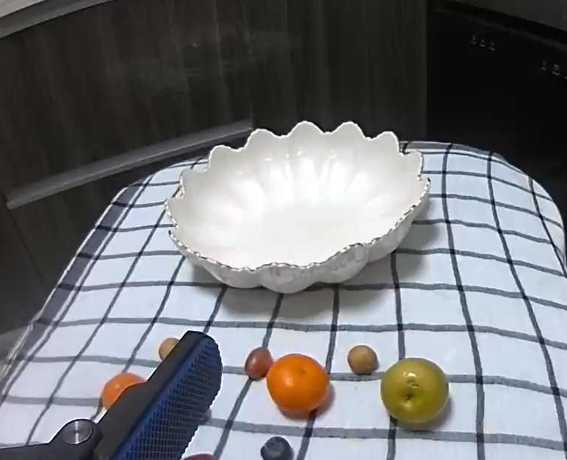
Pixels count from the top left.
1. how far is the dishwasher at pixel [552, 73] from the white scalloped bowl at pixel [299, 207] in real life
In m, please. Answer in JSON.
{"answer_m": 0.439}
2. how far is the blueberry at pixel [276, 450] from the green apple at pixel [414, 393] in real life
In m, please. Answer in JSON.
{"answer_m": 0.106}
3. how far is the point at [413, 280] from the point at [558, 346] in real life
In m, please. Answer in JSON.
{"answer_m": 0.155}
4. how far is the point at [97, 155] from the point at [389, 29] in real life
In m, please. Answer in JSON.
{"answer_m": 0.683}
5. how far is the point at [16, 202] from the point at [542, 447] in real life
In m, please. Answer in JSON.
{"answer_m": 1.022}
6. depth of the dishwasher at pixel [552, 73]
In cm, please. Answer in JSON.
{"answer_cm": 58.4}
